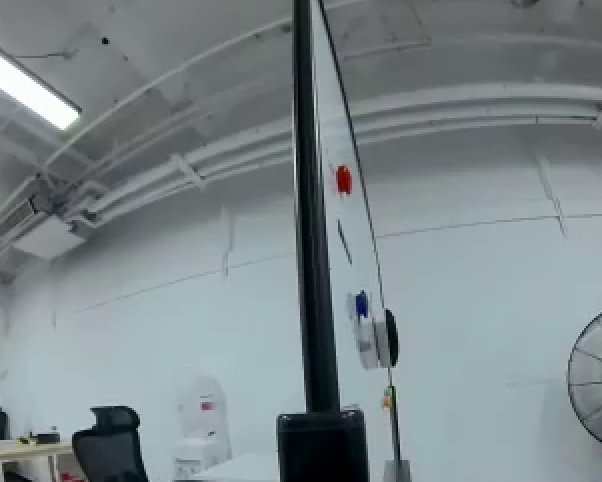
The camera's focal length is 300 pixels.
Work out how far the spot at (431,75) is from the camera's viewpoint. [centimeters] 228.5 centimeters
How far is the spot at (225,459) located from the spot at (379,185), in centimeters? 233.8 centimeters
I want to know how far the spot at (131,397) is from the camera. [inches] 91.0 inches
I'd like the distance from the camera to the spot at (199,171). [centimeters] 238.9 centimeters
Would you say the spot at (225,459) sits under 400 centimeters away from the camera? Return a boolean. True
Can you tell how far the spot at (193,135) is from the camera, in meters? 2.898 meters
